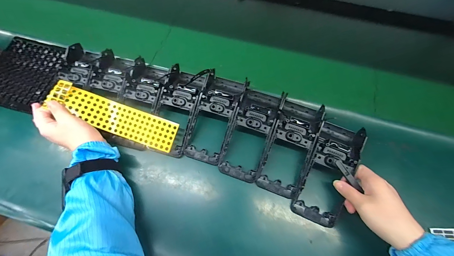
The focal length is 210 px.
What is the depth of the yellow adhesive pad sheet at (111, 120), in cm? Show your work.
Edge pixels: (50, 92), (174, 140)
True size ≈ 24.6 cm
Apparent size = √((174 − 50)² + (140 − 92)²) = 133 px
Depth = focal length × true size / apparent size = 210 × 24.6 / 133 = 38.8 cm
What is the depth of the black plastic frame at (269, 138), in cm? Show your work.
Edge pixels: (287, 93), (219, 171)
True size ≈ 19.2 cm
Apparent size = √((287 − 219)² + (171 − 93)²) = 103 px
Depth = focal length × true size / apparent size = 210 × 19.2 / 103 = 39.1 cm
